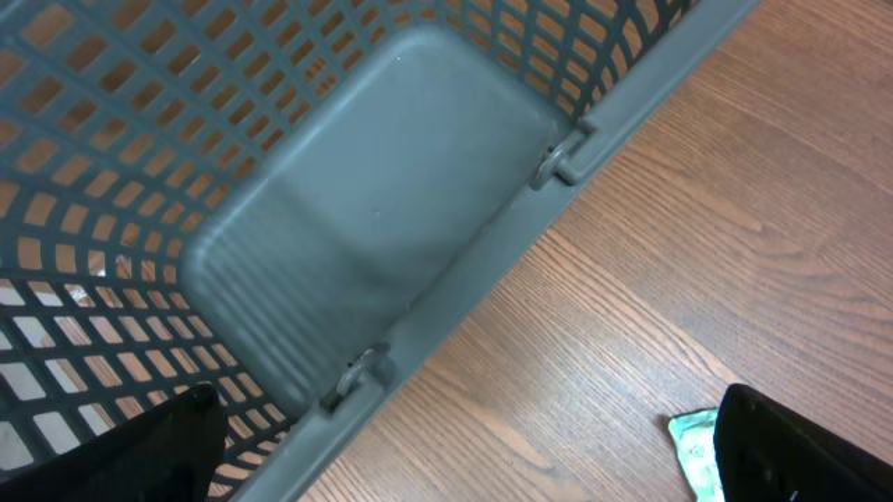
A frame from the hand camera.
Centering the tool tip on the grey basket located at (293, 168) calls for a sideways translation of 15.5 centimetres left.
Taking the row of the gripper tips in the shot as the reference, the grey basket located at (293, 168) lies above it.
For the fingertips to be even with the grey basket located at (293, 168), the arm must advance 36.9 centimetres.
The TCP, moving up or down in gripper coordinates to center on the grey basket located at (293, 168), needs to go 4.9 centimetres down.
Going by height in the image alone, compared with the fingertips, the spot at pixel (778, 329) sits higher.
